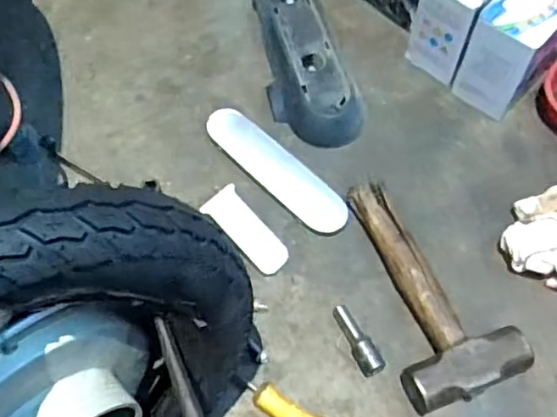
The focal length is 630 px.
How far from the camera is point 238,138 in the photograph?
2.588 feet

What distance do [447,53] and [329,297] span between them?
35.6 centimetres

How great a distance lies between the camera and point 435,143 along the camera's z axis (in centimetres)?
80.7

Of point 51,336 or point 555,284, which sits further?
point 555,284

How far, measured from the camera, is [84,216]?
0.338 meters

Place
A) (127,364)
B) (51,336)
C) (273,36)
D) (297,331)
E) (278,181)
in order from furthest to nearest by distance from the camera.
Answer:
(273,36) > (278,181) > (297,331) > (127,364) > (51,336)

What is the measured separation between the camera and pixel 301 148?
81.3cm

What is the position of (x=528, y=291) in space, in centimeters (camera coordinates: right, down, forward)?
(27.4, 9.1, 70.6)

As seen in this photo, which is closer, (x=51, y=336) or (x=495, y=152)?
(x=51, y=336)

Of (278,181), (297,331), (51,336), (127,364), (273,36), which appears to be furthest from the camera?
(273,36)

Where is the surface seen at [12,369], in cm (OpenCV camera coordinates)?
(-16.3, 9.9, 38.1)

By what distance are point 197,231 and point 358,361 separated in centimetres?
32.7

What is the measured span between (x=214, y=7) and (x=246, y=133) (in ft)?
0.842

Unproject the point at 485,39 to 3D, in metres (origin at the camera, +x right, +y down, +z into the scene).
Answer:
(0.243, -0.200, 0.747)

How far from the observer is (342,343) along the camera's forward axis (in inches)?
26.72

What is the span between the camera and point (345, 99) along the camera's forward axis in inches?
31.63

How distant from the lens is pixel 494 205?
2.501 ft

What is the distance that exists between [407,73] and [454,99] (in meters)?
0.074

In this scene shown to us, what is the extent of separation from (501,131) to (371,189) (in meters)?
0.209

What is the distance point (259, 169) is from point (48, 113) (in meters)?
0.299

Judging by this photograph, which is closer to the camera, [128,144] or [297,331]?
[297,331]

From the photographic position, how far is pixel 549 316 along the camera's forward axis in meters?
0.698

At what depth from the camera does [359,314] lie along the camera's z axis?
0.693 meters
